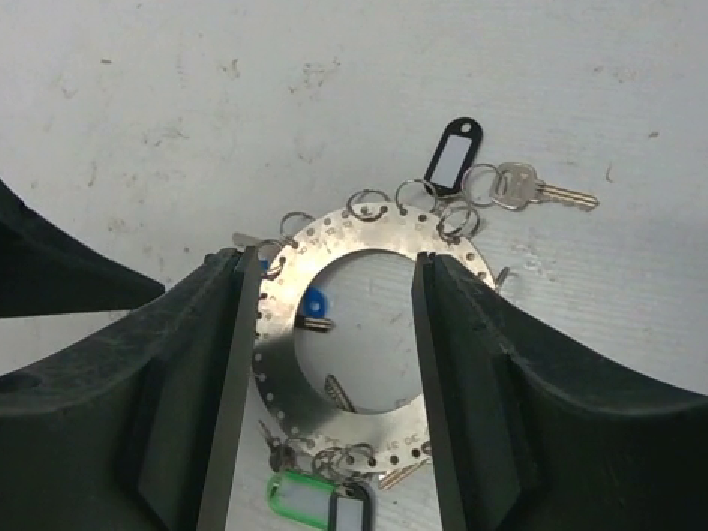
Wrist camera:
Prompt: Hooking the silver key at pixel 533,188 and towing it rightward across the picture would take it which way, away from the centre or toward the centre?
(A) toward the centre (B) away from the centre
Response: B

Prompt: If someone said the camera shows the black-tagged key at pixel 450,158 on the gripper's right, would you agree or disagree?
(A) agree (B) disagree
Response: A

